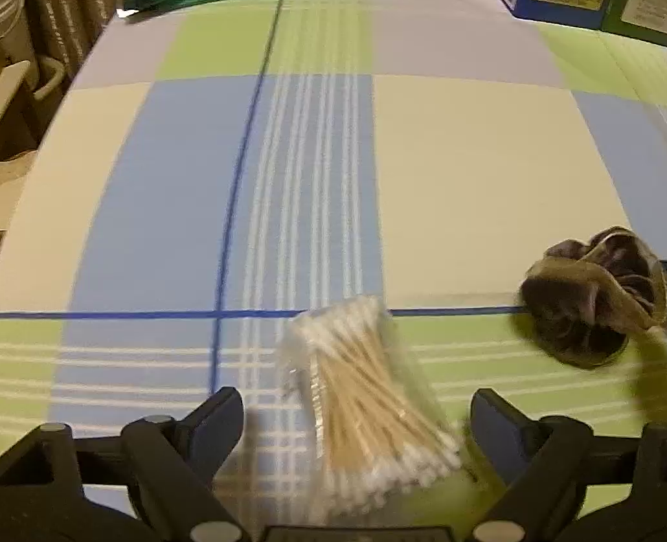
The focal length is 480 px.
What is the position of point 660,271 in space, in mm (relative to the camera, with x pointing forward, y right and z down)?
(144, 117, 0)

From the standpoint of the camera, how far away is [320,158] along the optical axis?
0.250 meters

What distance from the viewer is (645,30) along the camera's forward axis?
0.348m

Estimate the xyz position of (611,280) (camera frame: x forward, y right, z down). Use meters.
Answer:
(0.148, 0.096, 0.003)

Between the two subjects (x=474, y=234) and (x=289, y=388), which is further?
(x=474, y=234)

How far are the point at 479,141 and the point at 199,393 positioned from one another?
20.0 cm

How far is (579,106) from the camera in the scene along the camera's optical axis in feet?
0.945

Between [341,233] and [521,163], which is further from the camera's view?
[521,163]

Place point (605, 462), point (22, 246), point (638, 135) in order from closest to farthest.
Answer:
point (605, 462) < point (22, 246) < point (638, 135)

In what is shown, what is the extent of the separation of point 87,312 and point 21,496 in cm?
15.3

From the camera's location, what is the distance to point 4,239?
0.219 metres

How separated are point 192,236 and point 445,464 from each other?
0.492 ft

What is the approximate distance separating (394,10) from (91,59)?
23.7 cm

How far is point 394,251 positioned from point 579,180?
125mm

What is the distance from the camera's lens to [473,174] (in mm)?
247

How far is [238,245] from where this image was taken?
22.0cm

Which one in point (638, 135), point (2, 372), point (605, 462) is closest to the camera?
point (605, 462)

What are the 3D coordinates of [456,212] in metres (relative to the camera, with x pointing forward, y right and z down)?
(0.233, 0.061, -0.029)

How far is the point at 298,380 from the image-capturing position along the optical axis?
17.5 centimetres

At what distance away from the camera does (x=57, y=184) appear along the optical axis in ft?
0.784

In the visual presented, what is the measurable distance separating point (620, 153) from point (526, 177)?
83 mm

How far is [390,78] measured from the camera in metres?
0.292

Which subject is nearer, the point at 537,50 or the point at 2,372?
the point at 2,372
